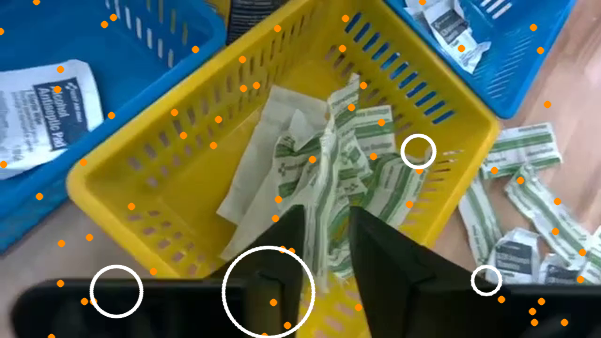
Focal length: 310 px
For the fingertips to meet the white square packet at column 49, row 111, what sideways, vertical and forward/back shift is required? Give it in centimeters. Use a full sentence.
Measured from the fingertips in the gripper frame, the white square packet at column 49, row 111 lies 12.7 centimetres left, 3.4 centimetres up and 4.3 centimetres forward.
